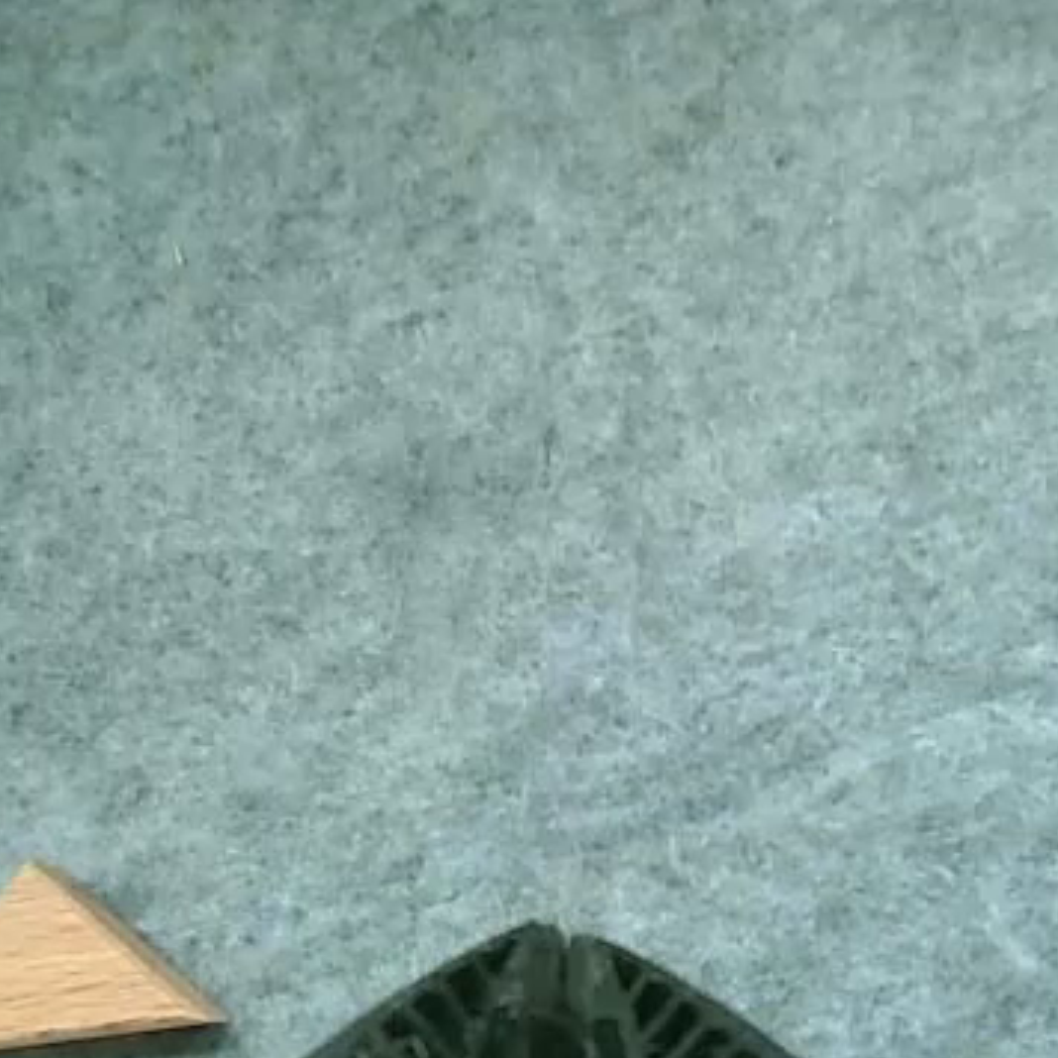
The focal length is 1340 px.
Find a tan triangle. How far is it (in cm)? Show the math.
Pixel: (46, 970)
Edge pixels: (24, 867), (46, 1041)
Span in the image = sqrt((46 - 24)^2 + (1041 - 867)^2) = 175 px
Physical span ≈ 2.4 cm
Depth = focal length * physical span / span in the image = 1340 * 2.4 / 175 = 18.4 cm
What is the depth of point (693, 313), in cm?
20.1
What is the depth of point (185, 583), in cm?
20.1
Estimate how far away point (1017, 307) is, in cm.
19.4
